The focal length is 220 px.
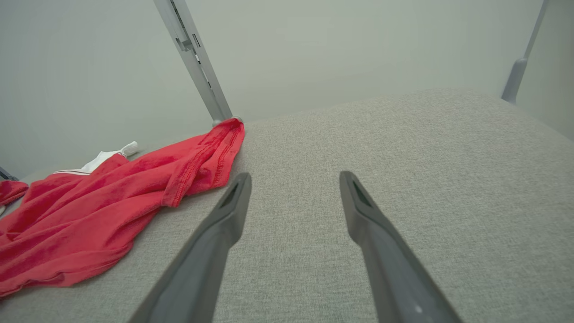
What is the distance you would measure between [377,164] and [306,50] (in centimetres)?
50.1

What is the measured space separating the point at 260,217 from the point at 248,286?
2.60 inches

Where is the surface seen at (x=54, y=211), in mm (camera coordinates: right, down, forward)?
(-311, 69, 280)

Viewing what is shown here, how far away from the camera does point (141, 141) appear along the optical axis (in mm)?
814

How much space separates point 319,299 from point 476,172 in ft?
0.672

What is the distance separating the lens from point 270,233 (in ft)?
0.702

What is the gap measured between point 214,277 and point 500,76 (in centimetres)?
100.1

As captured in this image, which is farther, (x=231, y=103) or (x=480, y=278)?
(x=231, y=103)

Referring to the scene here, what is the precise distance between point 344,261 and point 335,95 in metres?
0.629

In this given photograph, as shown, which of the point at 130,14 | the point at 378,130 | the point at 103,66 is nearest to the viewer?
the point at 378,130

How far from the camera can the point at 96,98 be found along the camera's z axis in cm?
70.9

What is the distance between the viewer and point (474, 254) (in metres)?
0.167

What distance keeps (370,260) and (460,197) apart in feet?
0.628

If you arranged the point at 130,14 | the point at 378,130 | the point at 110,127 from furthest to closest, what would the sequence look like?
the point at 110,127
the point at 130,14
the point at 378,130

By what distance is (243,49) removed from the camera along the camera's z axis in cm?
63.0

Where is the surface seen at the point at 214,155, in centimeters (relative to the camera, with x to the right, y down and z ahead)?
(-9.4, -0.7, 28.5)

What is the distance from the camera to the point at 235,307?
0.173 meters

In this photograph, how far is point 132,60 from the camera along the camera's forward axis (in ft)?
2.105

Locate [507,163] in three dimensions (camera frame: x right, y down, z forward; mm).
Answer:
(235, 3, 225)

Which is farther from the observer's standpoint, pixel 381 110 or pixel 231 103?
pixel 231 103

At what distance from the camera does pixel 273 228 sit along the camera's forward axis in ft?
0.716

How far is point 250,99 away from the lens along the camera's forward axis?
28.70 inches

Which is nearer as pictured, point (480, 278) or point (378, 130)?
point (480, 278)
